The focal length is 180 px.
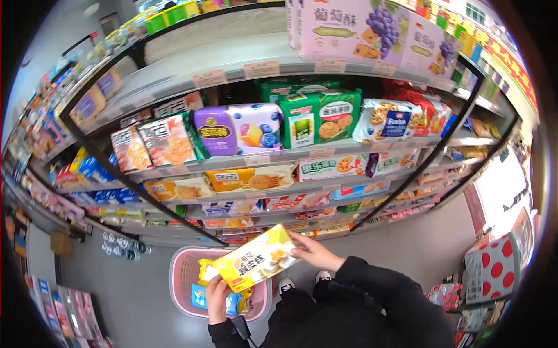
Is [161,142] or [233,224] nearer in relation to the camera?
[161,142]

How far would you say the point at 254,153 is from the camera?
356 mm

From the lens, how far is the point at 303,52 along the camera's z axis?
23.7 centimetres

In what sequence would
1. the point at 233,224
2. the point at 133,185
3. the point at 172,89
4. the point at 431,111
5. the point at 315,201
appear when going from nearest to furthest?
the point at 172,89, the point at 431,111, the point at 133,185, the point at 315,201, the point at 233,224

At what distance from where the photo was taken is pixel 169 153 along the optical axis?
33.6 centimetres

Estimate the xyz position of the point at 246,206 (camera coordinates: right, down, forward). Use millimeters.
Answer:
(-95, 132, 624)

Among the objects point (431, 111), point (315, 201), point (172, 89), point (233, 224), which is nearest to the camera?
point (172, 89)

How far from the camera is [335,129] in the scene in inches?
13.72

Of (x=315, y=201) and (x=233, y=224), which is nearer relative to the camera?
(x=315, y=201)

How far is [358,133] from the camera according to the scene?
0.361 metres

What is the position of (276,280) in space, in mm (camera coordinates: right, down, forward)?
(26, 822, 1147)

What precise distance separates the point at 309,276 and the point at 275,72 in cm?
130.2

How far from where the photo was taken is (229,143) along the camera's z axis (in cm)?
34.7

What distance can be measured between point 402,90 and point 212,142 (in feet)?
1.595

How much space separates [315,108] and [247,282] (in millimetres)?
442

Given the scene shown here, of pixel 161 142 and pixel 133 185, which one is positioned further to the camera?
pixel 133 185

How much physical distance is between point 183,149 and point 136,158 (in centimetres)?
14.4

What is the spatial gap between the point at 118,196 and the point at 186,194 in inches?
14.24

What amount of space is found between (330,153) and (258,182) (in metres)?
0.211

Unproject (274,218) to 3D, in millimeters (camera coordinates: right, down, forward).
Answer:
(9, 234, 828)

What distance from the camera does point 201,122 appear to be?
0.320 metres

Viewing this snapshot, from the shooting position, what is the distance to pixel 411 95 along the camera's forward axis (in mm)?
322

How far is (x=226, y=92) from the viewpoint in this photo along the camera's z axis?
45.7 centimetres
